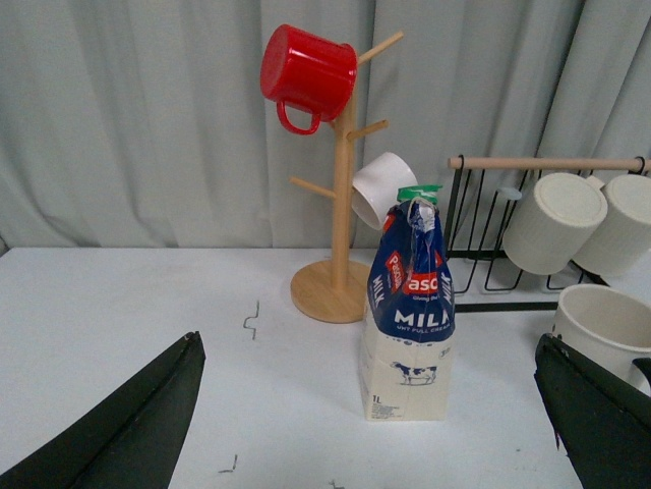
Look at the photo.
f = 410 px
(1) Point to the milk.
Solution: (409,317)
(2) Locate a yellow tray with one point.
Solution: Not in frame.
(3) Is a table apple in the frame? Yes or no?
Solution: No.
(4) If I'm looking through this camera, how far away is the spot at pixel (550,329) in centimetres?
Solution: ~48.5cm.
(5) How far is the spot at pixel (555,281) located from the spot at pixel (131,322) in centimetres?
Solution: ~55.3cm.
